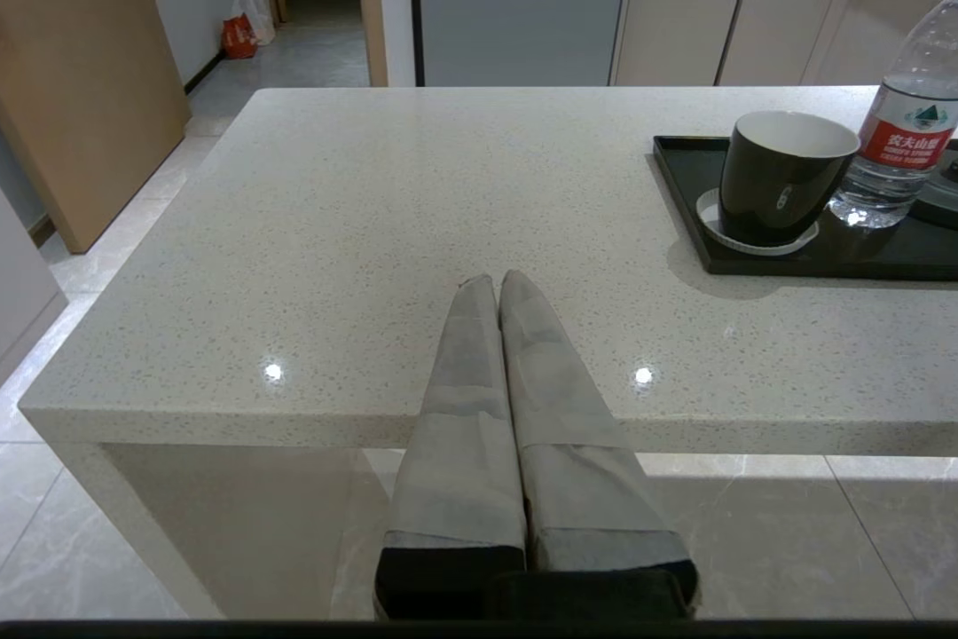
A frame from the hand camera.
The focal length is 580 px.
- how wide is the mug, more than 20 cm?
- Nope
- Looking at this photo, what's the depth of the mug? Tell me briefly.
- The mug sits 44.0 cm from the camera.
